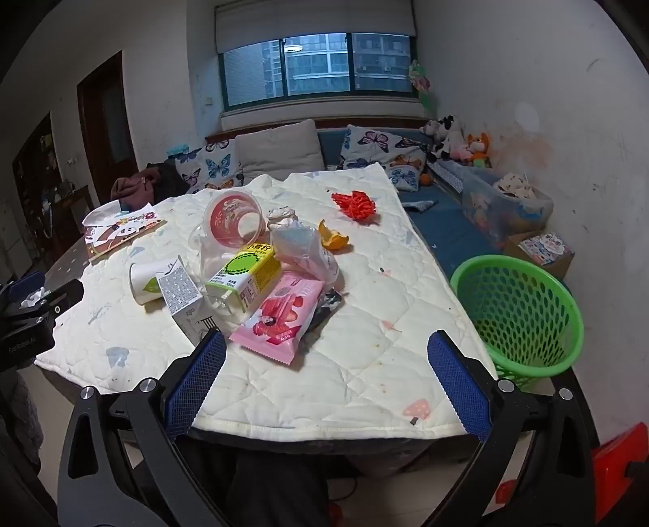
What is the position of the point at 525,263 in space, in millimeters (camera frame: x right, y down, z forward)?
(394, 2, 381)

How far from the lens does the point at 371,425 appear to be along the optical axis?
0.579ft

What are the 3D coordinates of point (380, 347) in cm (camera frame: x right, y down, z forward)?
(5.6, 8.9, 24.6)

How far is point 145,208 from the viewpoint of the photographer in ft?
2.09

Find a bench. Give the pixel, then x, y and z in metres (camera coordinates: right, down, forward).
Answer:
[365, 373], at (0.037, 0.107, 0.221)

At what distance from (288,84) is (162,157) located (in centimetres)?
144.8

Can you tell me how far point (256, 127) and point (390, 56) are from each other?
1.57 metres

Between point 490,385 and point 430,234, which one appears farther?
point 430,234

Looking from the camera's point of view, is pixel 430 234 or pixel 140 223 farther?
pixel 430 234

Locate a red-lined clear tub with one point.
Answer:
[233,221]

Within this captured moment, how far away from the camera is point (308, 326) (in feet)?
0.82

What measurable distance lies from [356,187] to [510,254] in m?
0.65

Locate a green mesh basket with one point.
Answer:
(523, 320)

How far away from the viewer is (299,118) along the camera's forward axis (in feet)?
7.04

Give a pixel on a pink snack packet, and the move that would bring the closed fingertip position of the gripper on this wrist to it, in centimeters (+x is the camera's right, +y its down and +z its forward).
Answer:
(282, 320), offset (-4.6, 2.3, 11.7)

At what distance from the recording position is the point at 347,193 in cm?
61.0

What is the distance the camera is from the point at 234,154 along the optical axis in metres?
1.64

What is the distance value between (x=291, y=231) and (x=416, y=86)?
1.94m

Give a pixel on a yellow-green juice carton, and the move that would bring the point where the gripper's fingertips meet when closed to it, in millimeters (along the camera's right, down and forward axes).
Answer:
(243, 274), offset (-101, -22, 161)

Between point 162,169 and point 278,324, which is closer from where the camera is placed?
point 278,324

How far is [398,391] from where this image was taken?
201 mm

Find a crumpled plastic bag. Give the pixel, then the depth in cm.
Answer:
[302, 249], 29.3 cm

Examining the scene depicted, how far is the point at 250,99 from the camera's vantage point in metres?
2.16
